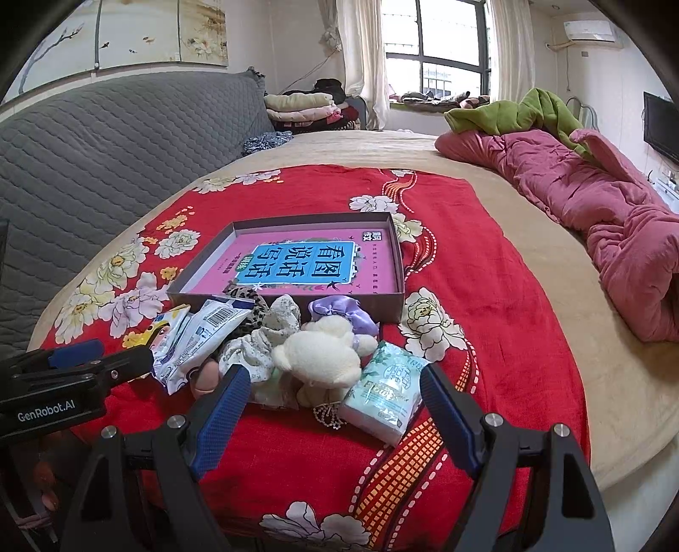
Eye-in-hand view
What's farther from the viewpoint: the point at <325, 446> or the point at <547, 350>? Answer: point at <547, 350>
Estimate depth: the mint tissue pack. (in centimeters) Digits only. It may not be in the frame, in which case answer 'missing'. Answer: 18.1
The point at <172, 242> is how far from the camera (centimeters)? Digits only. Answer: 46.3
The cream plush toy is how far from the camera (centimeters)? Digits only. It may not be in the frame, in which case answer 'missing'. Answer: 17.5
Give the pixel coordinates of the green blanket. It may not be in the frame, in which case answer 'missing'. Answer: <521, 114>
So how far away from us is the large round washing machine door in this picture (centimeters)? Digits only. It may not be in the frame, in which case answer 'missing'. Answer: missing
